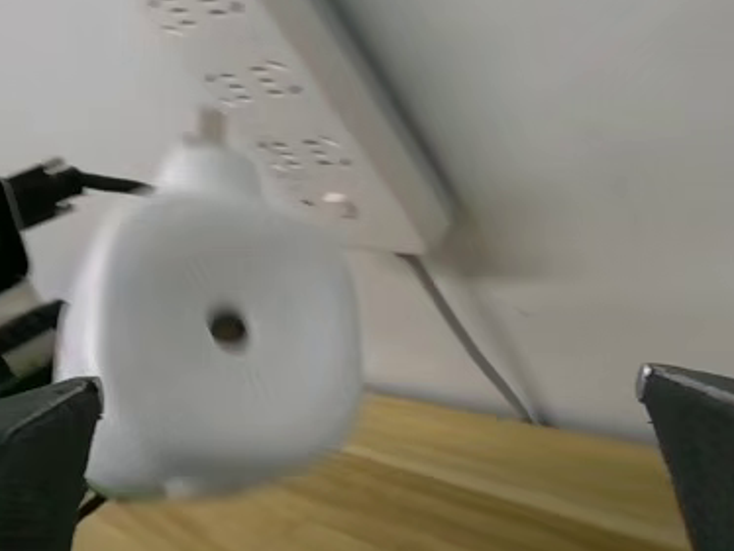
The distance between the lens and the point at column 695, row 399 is 9.2cm.
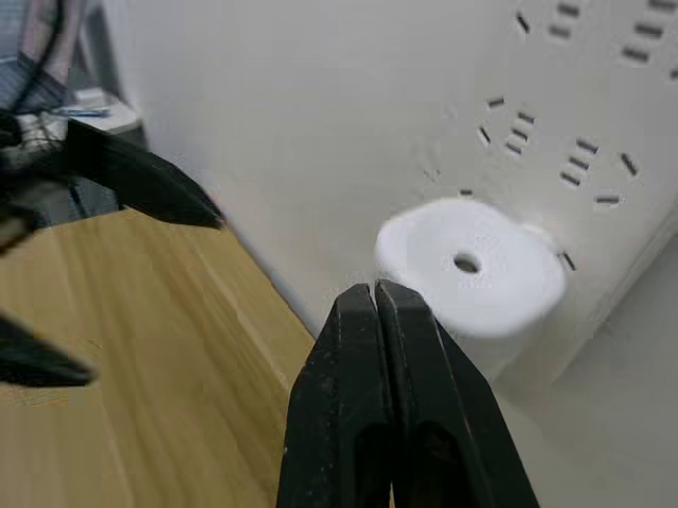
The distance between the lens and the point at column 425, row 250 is 12.9cm.
